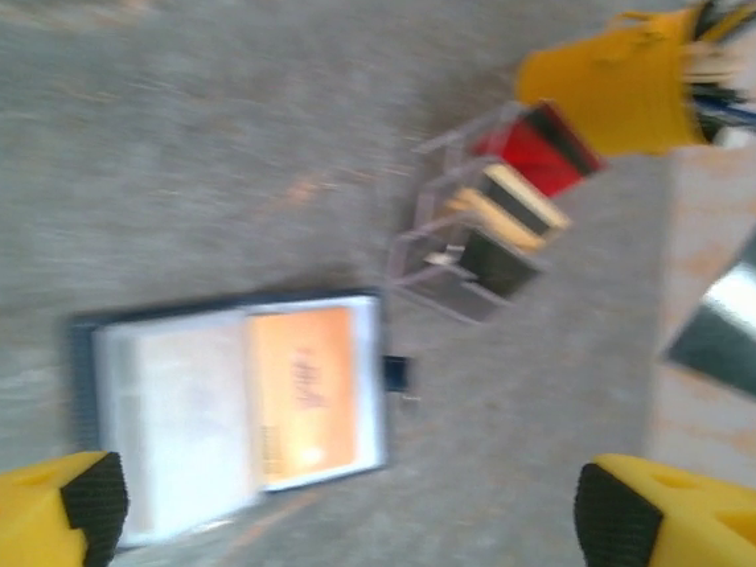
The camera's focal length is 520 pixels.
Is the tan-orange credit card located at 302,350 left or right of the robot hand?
Left, as far as I can tell.
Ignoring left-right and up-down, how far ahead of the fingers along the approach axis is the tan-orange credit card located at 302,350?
153mm or so.
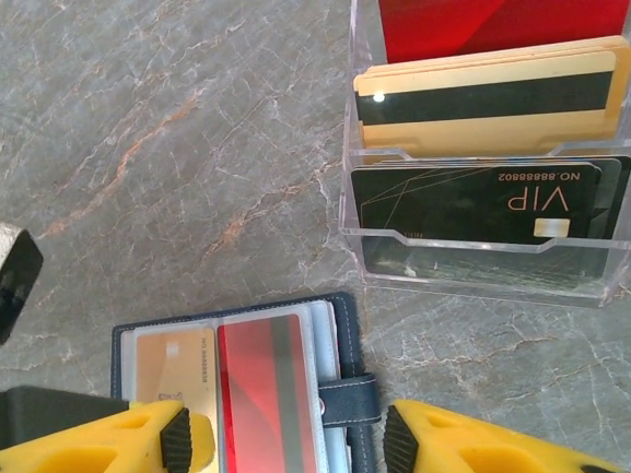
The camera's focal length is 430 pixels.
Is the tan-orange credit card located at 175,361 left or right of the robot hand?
Left, as far as I can tell.
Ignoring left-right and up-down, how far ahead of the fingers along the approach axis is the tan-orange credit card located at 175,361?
129mm or so.
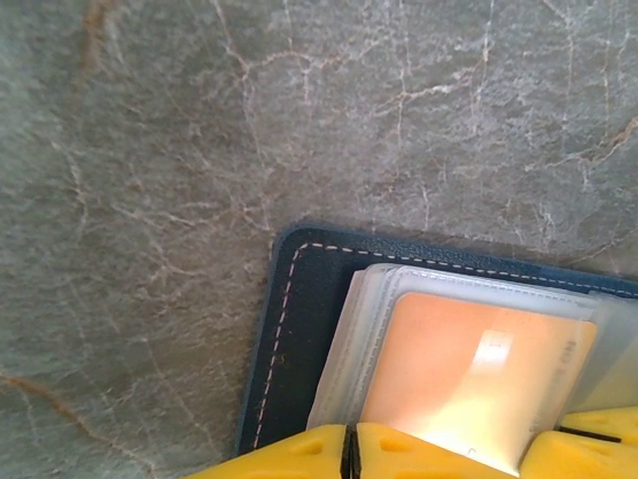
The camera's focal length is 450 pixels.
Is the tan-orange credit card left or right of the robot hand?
Right, as far as I can tell.
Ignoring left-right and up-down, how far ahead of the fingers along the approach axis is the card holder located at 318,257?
5mm or so.
